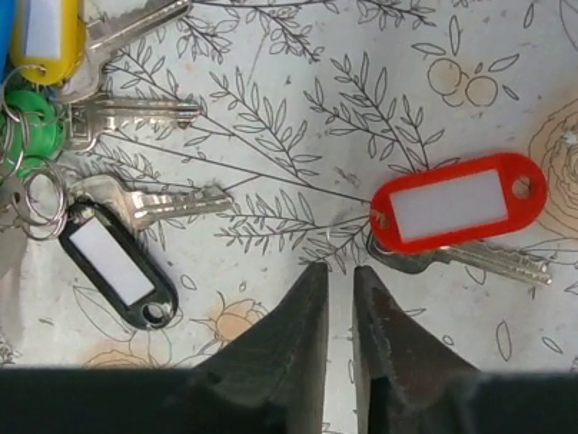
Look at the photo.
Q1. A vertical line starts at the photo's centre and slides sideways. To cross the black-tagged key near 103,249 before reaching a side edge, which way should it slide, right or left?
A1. Left.

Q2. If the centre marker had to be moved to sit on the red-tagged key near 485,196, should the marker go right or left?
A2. Right.

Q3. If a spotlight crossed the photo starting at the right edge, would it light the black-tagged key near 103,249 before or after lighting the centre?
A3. After.

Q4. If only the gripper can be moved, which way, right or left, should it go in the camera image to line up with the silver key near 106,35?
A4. Left.

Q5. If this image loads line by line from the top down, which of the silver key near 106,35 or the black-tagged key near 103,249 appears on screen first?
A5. The silver key.

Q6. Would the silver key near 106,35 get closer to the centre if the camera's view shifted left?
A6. Yes.

